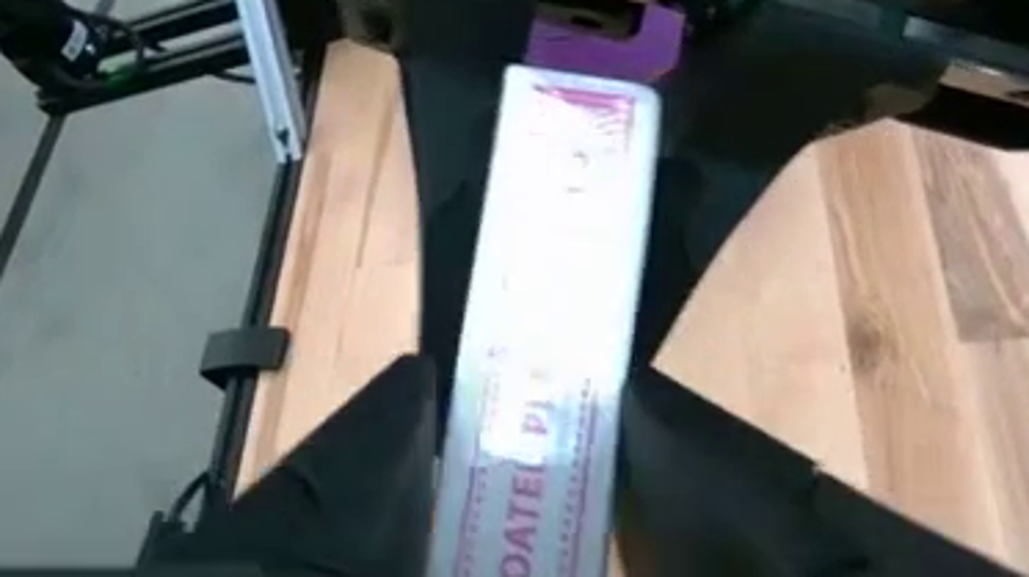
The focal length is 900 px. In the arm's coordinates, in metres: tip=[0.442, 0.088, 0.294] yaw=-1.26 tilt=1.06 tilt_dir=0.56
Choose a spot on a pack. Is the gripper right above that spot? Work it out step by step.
Pack: pixel (533, 321)
Going straight down, the gripper lands at: (525, 393)
Offset right in the picture ≈ 0.005 m
Offset up in the picture ≈ 0.003 m
Picture right, in the arm's axes = (cos(yaw), sin(yaw)) = (cos(-1.26), sin(-1.26)) = (0.306, -0.952)
Picture up, in the arm's axes = (-sin(yaw), cos(yaw)) = (0.952, 0.306)
Move = offset right × picture right + offset up × picture up = 0.005 × (0.306, -0.952) + 0.003 × (0.952, 0.306) = (0.004, -0.004) m
New position = tip + move = (0.442, 0.088) + (0.004, -0.004) = (0.446, 0.084) m
Distance to move = √(0.004² + (-0.004)²) = 0.006 m
Lined up (within 0.02 m)? 0.006 < 0.02, so yes
